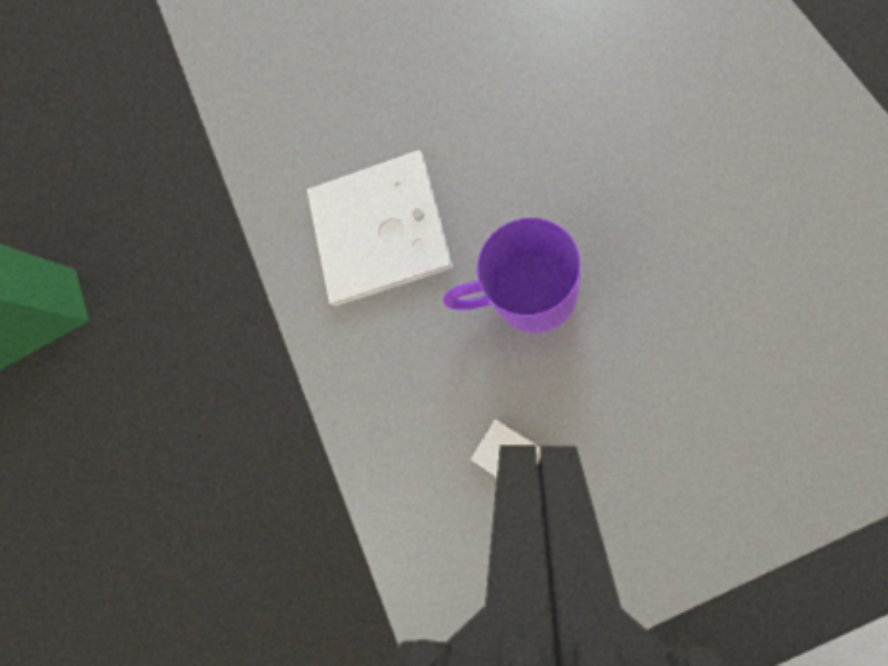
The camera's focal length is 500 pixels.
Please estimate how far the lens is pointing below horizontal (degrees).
71°
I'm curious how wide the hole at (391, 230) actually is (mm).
27 millimeters
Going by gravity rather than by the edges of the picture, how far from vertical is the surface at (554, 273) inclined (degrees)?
89°
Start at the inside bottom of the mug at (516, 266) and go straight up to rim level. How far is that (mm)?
70 millimeters
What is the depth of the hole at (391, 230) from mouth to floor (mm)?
5 millimeters
